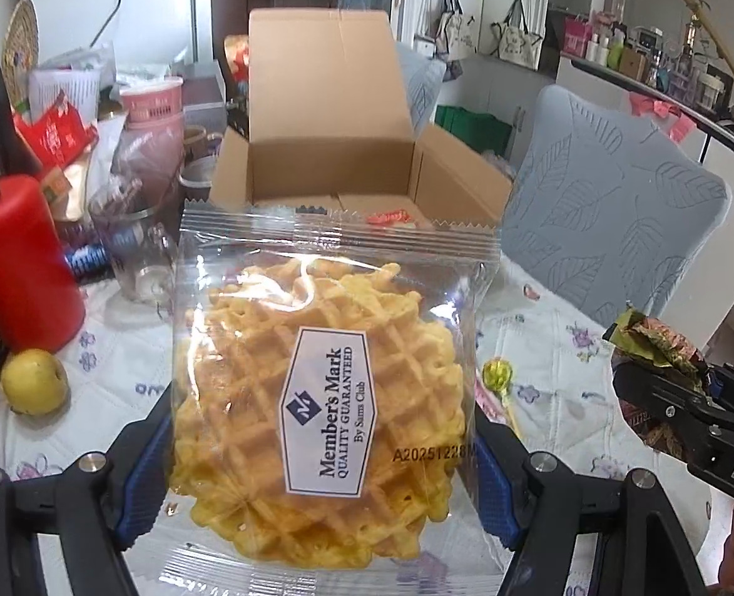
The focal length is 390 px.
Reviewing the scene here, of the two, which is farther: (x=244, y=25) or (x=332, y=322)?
(x=244, y=25)

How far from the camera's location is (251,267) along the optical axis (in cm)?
10.6

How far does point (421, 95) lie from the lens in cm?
62.4

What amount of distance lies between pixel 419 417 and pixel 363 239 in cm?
5.6

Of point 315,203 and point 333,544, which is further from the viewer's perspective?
point 315,203

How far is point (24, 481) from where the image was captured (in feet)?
0.171

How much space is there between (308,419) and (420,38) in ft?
7.101

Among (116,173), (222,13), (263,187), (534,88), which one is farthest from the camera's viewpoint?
(222,13)

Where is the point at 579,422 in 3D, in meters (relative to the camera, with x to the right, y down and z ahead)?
(0.190, 0.109, 0.289)

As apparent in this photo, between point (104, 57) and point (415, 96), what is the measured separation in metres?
0.546

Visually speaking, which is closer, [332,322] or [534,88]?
[332,322]

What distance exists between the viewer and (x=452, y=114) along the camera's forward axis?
6.751ft

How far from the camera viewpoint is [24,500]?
0.047 metres

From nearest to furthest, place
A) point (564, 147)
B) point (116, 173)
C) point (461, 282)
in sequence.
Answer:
point (461, 282) → point (116, 173) → point (564, 147)

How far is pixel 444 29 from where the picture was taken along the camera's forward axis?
1657 mm

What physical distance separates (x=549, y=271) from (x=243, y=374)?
709mm

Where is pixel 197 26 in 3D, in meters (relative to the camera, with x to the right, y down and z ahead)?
(-0.425, -0.723, 0.757)

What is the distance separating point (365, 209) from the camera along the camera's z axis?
0.507 meters

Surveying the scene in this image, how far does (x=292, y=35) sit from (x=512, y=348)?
51.9 cm

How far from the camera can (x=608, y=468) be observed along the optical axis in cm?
24.6

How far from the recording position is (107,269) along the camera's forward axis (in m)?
0.359

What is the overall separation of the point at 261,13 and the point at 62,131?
0.353 meters

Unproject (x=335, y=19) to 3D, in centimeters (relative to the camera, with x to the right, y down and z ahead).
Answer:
(-3.5, -44.0, 49.1)
